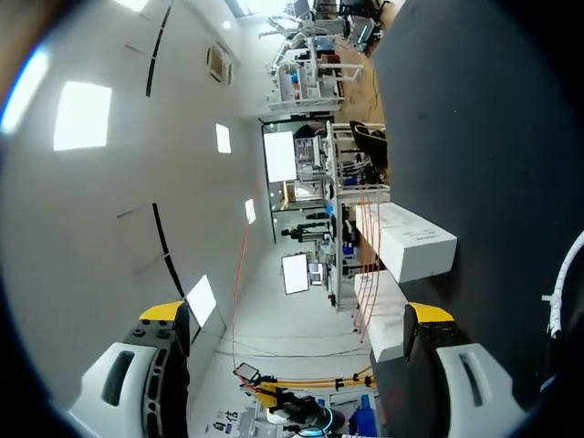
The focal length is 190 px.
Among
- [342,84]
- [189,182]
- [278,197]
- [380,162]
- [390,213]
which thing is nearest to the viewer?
[390,213]

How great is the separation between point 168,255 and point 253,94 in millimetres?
4179

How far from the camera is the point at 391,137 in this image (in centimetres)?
43.0

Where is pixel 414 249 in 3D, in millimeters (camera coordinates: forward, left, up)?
(235, -167, -37)

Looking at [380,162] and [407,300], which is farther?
[380,162]

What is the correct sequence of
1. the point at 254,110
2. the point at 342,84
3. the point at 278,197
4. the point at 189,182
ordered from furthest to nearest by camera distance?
the point at 278,197
the point at 254,110
the point at 342,84
the point at 189,182

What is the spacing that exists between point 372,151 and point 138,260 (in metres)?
2.263

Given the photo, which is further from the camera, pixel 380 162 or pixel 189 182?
pixel 189 182

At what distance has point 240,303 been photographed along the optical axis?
3630 millimetres

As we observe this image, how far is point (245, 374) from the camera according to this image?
4.571 ft

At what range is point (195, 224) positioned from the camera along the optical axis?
98.90 inches

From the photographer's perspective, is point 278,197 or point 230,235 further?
point 278,197

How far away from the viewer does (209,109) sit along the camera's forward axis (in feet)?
8.953

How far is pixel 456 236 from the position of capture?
0.230m

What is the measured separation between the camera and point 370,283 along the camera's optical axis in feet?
1.640

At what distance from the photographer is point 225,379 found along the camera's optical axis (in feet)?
6.121

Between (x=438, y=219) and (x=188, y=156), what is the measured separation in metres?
2.862

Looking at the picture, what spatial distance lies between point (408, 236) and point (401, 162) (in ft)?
0.754

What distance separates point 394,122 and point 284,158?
1.973 metres

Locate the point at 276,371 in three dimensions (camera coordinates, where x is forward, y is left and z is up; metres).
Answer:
(2.031, 0.271, -2.013)

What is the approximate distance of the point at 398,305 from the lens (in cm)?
39.7

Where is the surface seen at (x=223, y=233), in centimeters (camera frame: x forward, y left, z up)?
(339.2, 137.1, -18.0)

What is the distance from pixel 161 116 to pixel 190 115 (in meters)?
0.676
